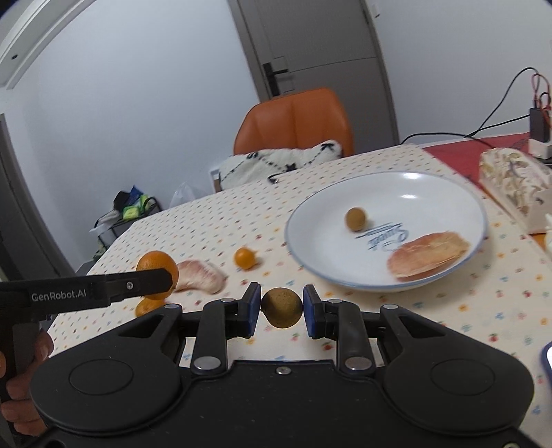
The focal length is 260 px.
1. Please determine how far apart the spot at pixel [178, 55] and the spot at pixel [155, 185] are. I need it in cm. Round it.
approx. 102 cm
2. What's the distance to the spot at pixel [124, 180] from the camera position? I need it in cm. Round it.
approx. 181 cm
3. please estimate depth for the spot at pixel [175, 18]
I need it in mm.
approx. 1231 mm
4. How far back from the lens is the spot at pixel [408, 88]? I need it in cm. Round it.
approx. 123 cm
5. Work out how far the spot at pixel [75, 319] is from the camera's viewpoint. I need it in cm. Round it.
approx. 29 cm
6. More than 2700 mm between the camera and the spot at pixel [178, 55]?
nope
